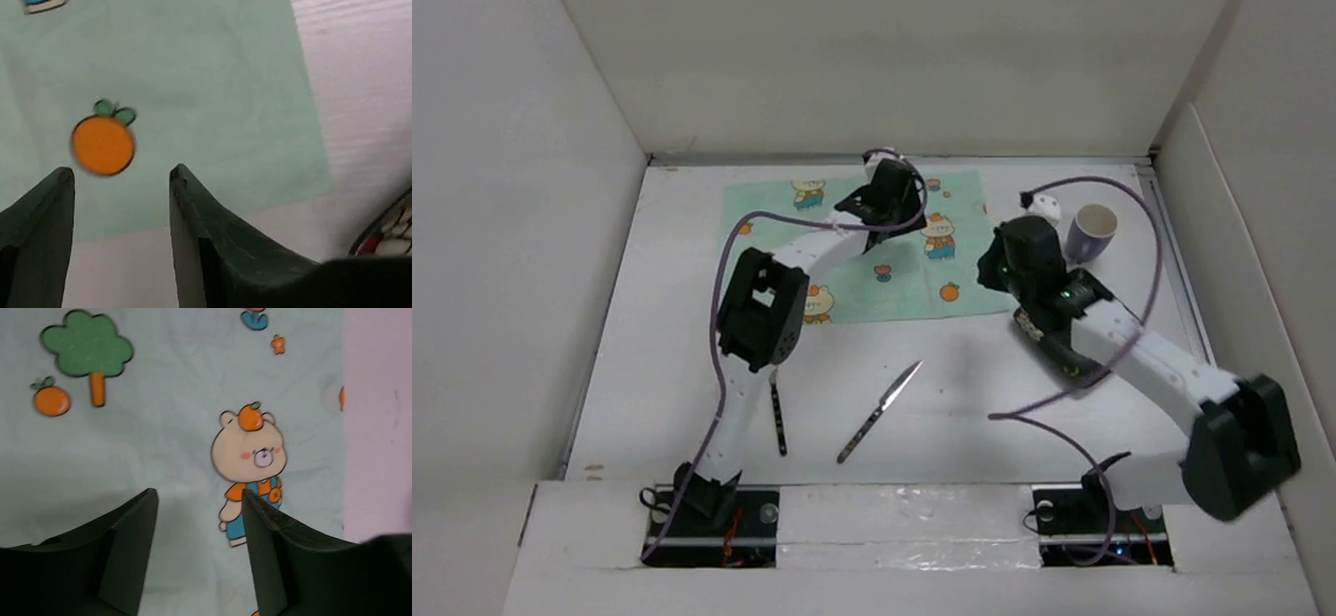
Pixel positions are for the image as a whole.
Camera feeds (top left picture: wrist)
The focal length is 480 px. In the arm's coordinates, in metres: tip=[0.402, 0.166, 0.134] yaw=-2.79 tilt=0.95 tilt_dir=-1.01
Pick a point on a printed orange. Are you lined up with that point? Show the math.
Printed orange: at (102, 143)
Where the gripper would land, going straight down: (181, 159)
Error right in the picture ≈ -0.042 m
Error up in the picture ≈ 0.009 m
Picture right, in the arm's axes = (cos(yaw), sin(yaw)) = (cos(-2.79), sin(-2.79)) = (-0.939, -0.344)
Picture up, in the arm's axes = (-sin(yaw), cos(yaw)) = (0.344, -0.939)
Move = error right * picture right + error up * picture up = -0.042 * (-0.939, -0.344) + 0.009 * (0.344, -0.939) = (0.043, 0.006) m
Target = tip + move = (0.402, 0.166) + (0.043, 0.006) = (0.445, 0.172) m
Distance to move = sqrt(0.043^2 + 0.006^2) = 0.043 m
Lined up (within 0.02 m)? 0.043 >= 0.02, so no
